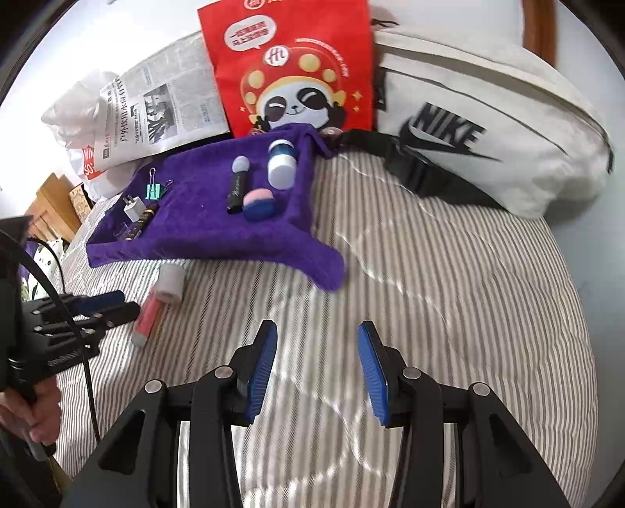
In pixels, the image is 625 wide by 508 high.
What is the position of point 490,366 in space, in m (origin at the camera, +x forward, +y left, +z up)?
(0.140, -0.135, -0.079)

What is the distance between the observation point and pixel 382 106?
0.900ft

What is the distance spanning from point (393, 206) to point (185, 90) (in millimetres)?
369

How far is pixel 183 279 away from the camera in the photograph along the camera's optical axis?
0.697 ft

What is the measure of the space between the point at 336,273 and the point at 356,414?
0.349 feet

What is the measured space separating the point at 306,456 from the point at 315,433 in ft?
0.06

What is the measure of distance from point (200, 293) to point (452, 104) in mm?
336

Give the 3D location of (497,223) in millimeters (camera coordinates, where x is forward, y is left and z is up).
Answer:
(220, -210, 50)

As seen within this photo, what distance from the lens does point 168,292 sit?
0.19 meters

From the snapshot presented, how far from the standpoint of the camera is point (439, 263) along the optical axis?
199 mm

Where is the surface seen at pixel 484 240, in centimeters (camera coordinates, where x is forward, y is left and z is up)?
(21.0, -17.8, 2.7)

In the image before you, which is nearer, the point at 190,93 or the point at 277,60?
the point at 277,60

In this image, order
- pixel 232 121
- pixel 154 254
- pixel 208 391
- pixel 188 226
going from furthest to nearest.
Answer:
pixel 232 121
pixel 188 226
pixel 154 254
pixel 208 391

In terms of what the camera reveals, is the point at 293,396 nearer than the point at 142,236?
Yes

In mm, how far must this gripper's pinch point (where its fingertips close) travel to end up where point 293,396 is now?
62

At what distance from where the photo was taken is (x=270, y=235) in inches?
7.60

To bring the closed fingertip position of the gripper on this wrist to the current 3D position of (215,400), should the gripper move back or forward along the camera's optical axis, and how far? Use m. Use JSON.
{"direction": "back", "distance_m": 0.068}

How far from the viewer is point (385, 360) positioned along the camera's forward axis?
0.09m

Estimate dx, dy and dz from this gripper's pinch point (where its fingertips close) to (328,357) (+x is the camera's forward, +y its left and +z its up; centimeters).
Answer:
(3.6, -0.7, -3.0)

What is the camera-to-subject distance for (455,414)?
0.200 feet

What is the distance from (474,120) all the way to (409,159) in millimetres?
94

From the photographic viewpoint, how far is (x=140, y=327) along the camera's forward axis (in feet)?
0.60

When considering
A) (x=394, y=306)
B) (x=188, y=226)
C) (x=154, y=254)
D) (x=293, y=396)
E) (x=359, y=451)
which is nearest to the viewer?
(x=359, y=451)

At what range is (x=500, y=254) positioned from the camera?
196 millimetres

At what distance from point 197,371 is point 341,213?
0.681 ft

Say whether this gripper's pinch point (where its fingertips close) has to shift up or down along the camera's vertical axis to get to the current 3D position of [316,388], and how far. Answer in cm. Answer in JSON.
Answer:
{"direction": "down", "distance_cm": 5.0}
